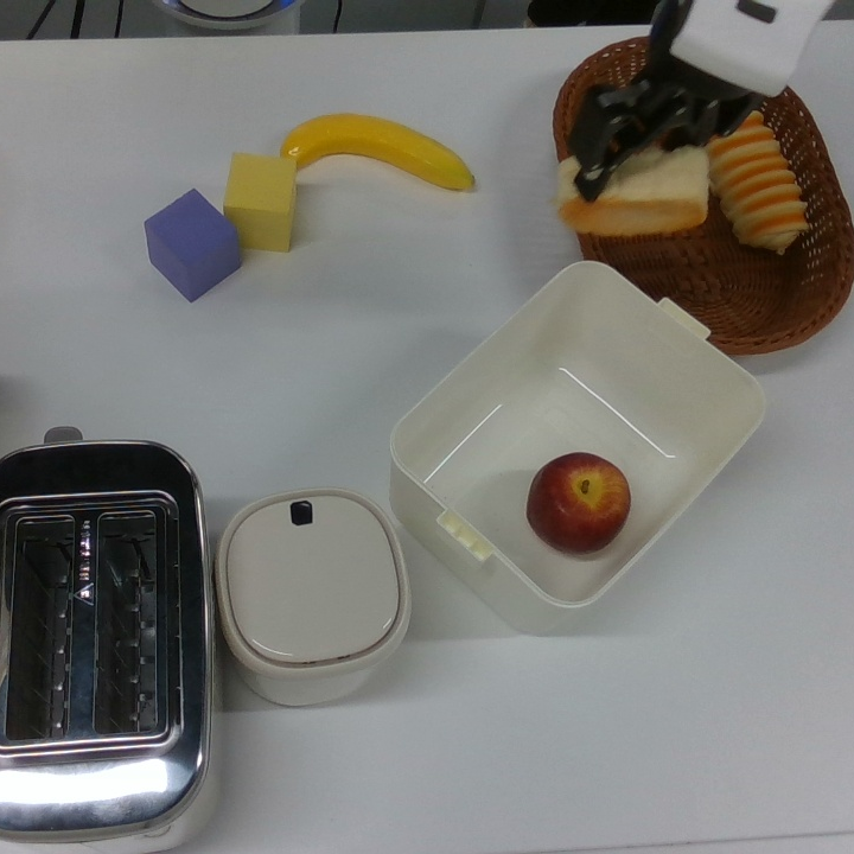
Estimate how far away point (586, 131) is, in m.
0.69
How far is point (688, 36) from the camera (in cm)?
56.1
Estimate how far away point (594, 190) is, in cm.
74.6
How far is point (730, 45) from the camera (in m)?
0.56
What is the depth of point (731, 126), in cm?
73.5
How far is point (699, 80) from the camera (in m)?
0.64
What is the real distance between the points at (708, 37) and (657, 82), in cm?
9.9
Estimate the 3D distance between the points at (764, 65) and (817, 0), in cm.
4.7
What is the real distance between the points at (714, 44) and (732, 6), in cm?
2.2
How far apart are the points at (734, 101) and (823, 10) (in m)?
0.16
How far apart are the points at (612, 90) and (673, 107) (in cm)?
4.3
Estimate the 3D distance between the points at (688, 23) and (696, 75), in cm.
8.2
